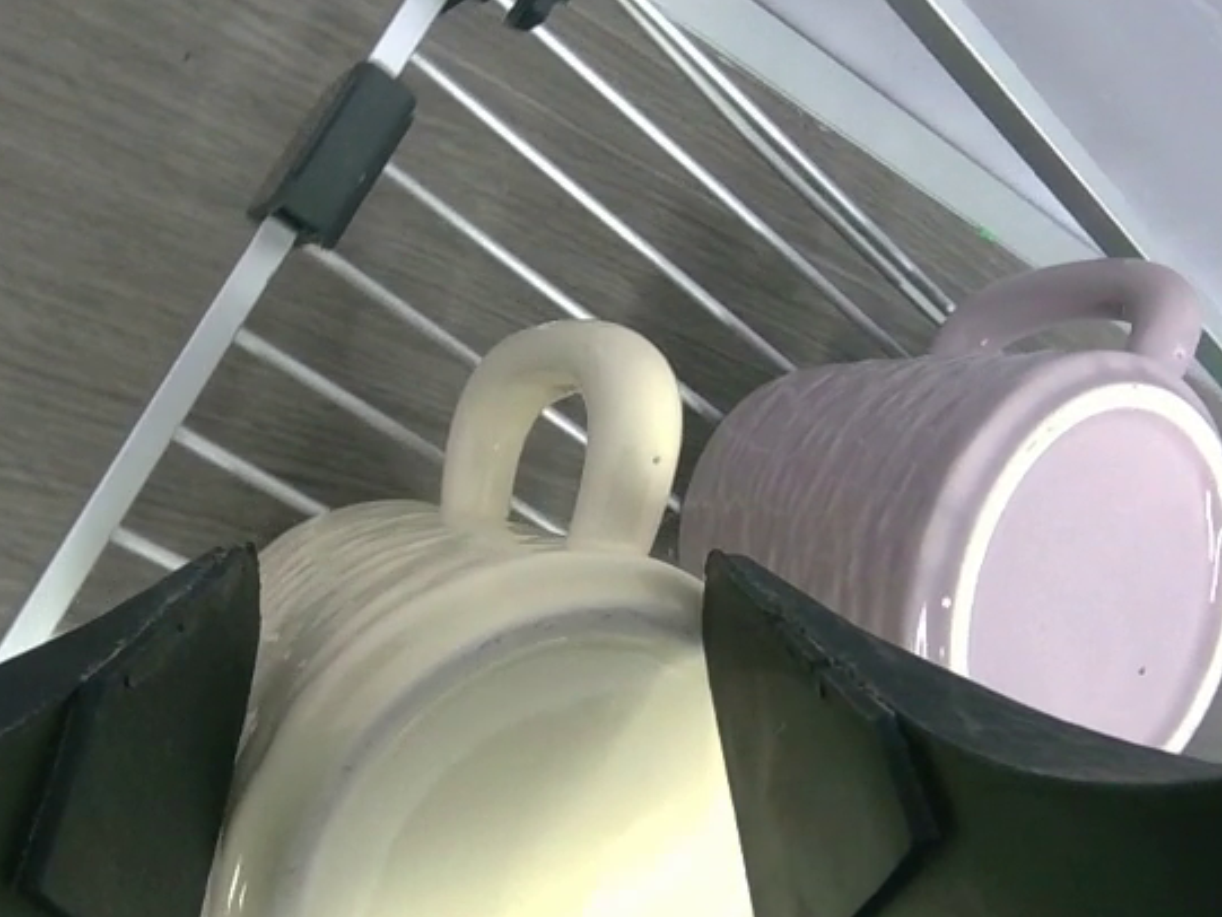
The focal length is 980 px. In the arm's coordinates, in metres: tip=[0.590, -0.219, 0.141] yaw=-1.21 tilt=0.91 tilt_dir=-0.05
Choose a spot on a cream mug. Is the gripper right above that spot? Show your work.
Cream mug: at (482, 839)
Where the gripper would land: (476, 579)
Gap right in the image ~ -0.007 m
Gap up in the image ~ -0.033 m
Image right, in the arm's axes = (cos(yaw), sin(yaw)) = (cos(-1.21), sin(-1.21)) = (0.353, -0.936)
Image up, in the arm's axes = (-sin(yaw), cos(yaw)) = (0.936, 0.353)
Move = gap right * image right + gap up * image up = -0.007 * (0.353, -0.936) + (-0.033) * (0.936, 0.353) = (-0.033, -0.005) m
New position = tip + move = (0.590, -0.219) + (-0.033, -0.005) = (0.557, -0.224) m
Length of the move = sqrt((-0.033)**2 + (-0.005)**2) = 0.033 m
Lined up (within 0.02 m)? 0.033 >= 0.02, so no
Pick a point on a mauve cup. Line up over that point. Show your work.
Mauve cup: at (981, 491)
Where the gripper would land: (476, 579)
Gap right in the image ~ 0.094 m
Gap up in the image ~ 0.012 m
Image right, in the arm's axes = (cos(yaw), sin(yaw)) = (cos(-1.21), sin(-1.21)) = (0.353, -0.936)
Image up, in the arm's axes = (-sin(yaw), cos(yaw)) = (0.936, 0.353)
Move = gap right * image right + gap up * image up = 0.094 * (0.353, -0.936) + 0.012 * (0.936, 0.353) = (0.044, -0.084) m
New position = tip + move = (0.590, -0.219) + (0.044, -0.084) = (0.634, -0.303) m
Length of the move = sqrt(0.044**2 + (-0.084)**2) = 0.095 m
Lined up already (within 0.02 m)? 0.095 >= 0.02, so no
